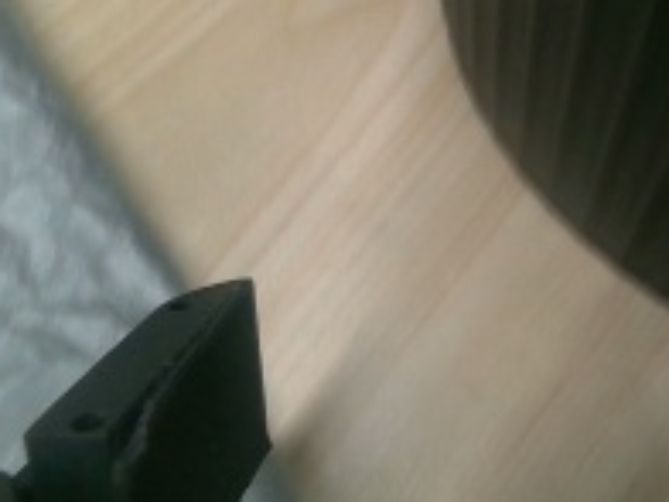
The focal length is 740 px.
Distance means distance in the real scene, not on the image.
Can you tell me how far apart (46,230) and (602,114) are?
102 mm

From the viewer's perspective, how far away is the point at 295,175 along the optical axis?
0.477 feet

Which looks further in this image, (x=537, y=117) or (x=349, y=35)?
(x=349, y=35)

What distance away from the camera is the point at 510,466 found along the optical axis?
0.393 ft

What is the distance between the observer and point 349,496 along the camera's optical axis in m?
0.121

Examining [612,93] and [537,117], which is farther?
[537,117]

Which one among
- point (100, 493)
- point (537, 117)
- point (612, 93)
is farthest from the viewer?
point (537, 117)

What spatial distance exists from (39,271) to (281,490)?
0.196 feet

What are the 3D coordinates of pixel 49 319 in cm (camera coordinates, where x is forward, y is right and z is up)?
(13.9, -4.9, -1.2)

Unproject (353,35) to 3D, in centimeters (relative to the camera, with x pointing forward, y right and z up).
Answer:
(15.7, 0.4, 4.5)

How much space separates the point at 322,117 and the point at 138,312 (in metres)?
0.051

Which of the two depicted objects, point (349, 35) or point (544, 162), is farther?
point (349, 35)

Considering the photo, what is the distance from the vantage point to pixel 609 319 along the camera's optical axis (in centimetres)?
12.7

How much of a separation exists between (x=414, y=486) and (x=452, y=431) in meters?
0.011

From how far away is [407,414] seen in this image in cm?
12.5

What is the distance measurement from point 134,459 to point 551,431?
7.6 centimetres

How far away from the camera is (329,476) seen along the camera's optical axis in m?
0.123

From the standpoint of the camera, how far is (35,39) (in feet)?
0.540

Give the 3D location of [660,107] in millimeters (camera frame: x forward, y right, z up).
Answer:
(94, 43, 19)

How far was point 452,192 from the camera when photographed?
0.141 meters

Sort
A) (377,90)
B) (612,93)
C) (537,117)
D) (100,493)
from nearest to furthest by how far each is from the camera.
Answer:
1. (100,493)
2. (612,93)
3. (537,117)
4. (377,90)

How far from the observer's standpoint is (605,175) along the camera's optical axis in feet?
0.375

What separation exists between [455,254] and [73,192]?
0.238 ft
